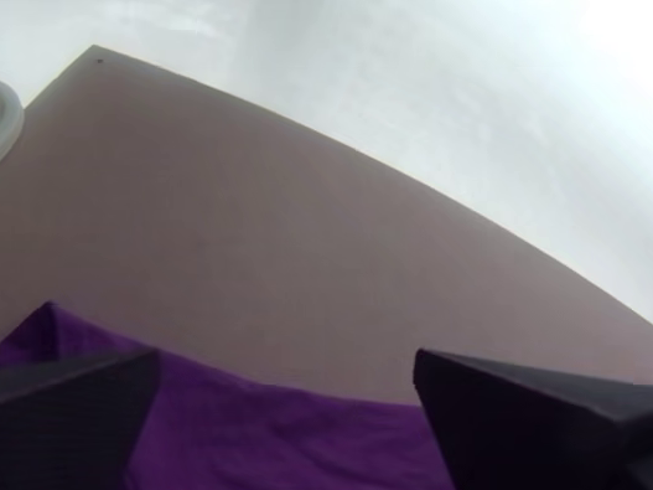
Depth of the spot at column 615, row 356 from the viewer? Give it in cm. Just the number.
50
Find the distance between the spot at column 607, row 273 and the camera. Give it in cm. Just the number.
75
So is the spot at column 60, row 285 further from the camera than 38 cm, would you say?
No.
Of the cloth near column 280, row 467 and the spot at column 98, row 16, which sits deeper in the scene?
spot at column 98, row 16
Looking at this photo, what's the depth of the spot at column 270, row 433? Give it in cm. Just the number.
22
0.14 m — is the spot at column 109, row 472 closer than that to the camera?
Yes.
